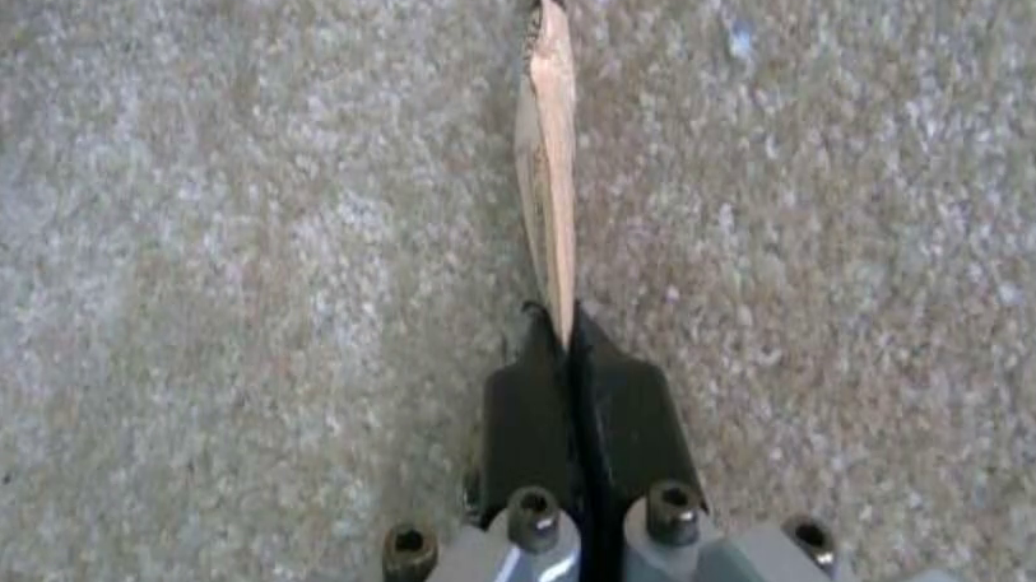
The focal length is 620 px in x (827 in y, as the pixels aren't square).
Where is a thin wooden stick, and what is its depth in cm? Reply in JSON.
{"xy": [544, 139], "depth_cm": 12.1}
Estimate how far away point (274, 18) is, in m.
0.162
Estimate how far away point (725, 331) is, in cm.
11.7
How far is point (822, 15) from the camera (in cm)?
12.9
